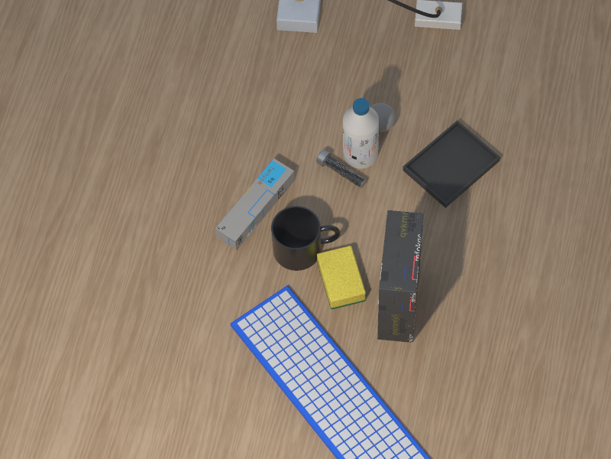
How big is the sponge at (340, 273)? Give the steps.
Actual size ≈ 10.9 cm
Edge pixels: (333, 249), (349, 304)
Apparent size = sqrt((349 - 333)^2 + (304 - 249)^2) = 57 px
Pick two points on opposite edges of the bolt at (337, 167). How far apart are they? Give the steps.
Actual size ≈ 10.6 cm
Edge pixels: (318, 154), (363, 184)
Apparent size = sqrt((363 - 318)^2 + (184 - 154)^2) = 54 px
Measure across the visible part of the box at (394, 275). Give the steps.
Actual size ≈ 6.6 cm
Edge pixels: (380, 274), (418, 278)
Apparent size = sqrt((418 - 380)^2 + (278 - 274)^2) = 38 px
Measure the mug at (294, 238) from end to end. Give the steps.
Actual size ≈ 11.1 cm
Edge pixels: (276, 259), (316, 216)
Apparent size = sqrt((316 - 276)^2 + (259 - 216)^2) = 59 px
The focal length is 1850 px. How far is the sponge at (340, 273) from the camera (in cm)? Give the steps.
Distance from the camera = focal length * actual size / apparent size = 1850 * 10.9 / 57 = 353.8 cm
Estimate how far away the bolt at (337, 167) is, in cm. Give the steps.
Distance from the camera = focal length * actual size / apparent size = 1850 * 10.6 / 54 = 363.1 cm
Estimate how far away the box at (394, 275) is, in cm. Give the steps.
Distance from the camera = focal length * actual size / apparent size = 1850 * 6.6 / 38 = 321.3 cm
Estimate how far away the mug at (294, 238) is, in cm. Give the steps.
Distance from the camera = focal length * actual size / apparent size = 1850 * 11.1 / 59 = 348.1 cm
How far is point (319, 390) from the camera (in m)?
3.32
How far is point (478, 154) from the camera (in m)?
3.56
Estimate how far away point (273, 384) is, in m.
3.35
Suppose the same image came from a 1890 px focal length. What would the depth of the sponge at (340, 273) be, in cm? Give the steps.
Distance from the camera = focal length * actual size / apparent size = 1890 * 10.9 / 57 = 361.4 cm
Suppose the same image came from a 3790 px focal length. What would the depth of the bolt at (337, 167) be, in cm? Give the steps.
Distance from the camera = focal length * actual size / apparent size = 3790 * 10.6 / 54 = 744.0 cm
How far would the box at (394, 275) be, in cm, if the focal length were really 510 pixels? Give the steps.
Distance from the camera = focal length * actual size / apparent size = 510 * 6.6 / 38 = 88.6 cm
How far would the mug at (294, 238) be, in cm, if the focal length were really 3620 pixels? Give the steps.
Distance from the camera = focal length * actual size / apparent size = 3620 * 11.1 / 59 = 681.1 cm
